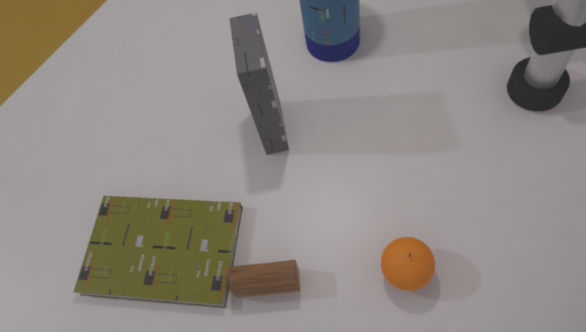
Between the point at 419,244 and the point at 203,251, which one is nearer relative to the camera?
the point at 419,244

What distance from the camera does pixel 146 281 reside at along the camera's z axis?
634 millimetres

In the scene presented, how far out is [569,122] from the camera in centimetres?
68.1

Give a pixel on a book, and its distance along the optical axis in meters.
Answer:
(161, 251), 0.651 meters

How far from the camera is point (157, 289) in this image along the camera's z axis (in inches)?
24.68

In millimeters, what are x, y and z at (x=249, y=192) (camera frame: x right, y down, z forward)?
(-61, 38, 695)

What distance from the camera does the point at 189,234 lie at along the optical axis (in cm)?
65.7

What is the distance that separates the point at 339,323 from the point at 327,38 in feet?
1.333

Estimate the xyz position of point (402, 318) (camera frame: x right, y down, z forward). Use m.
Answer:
(0.131, 0.182, 0.589)

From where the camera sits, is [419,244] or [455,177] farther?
[455,177]

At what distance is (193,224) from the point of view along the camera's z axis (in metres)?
0.663

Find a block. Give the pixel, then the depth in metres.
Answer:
(264,278), 0.592 metres

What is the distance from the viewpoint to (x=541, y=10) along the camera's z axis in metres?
0.586

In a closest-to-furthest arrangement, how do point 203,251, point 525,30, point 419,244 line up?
point 419,244 < point 203,251 < point 525,30

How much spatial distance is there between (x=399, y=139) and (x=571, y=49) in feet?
0.781

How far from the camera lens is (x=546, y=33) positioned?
1.913 feet

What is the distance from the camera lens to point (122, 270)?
645 millimetres

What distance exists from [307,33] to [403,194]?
0.286m

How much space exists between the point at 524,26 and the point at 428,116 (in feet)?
0.746

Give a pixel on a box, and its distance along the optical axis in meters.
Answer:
[258,82], 0.574 meters
